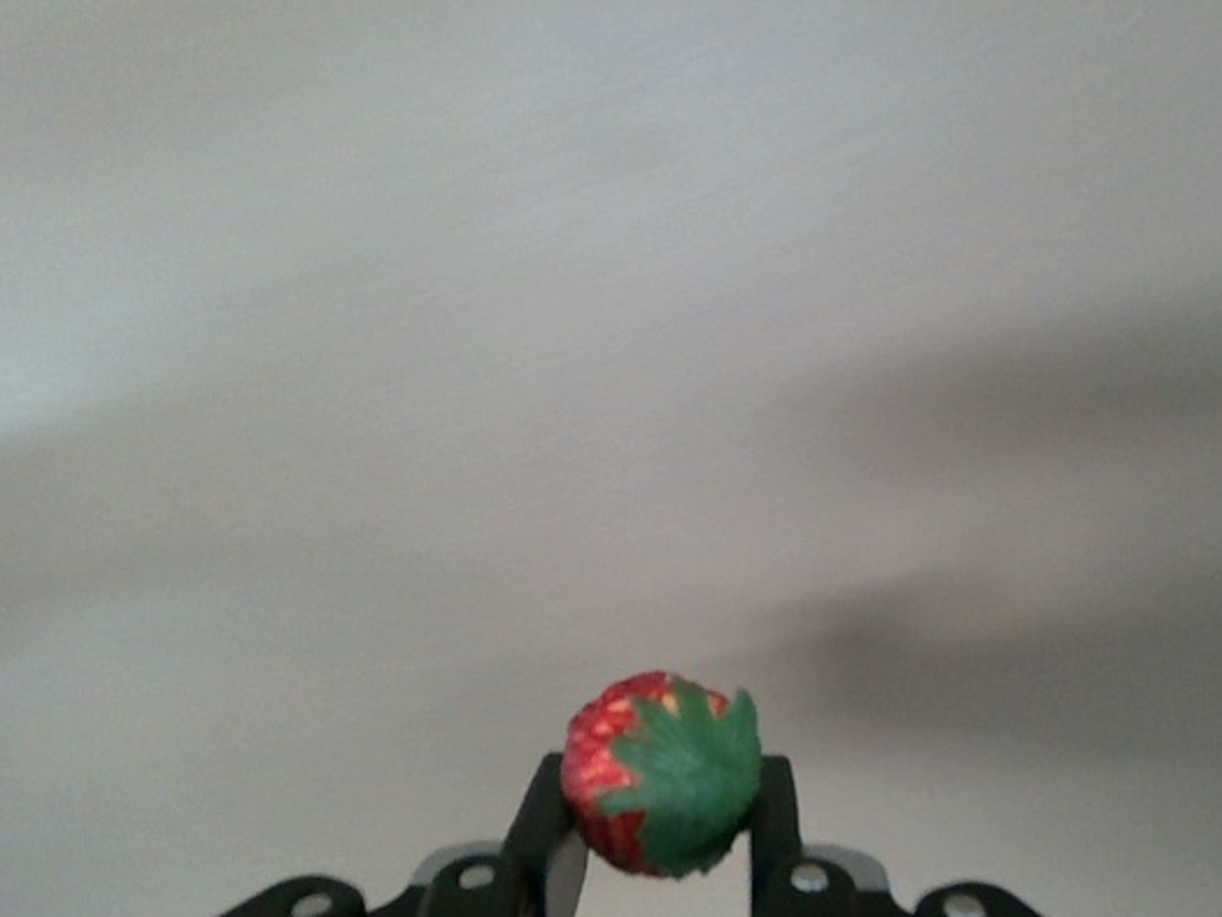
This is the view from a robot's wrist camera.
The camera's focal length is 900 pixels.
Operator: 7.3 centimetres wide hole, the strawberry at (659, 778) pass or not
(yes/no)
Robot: Yes.
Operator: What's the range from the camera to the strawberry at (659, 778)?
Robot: I'd say 13.5 centimetres.
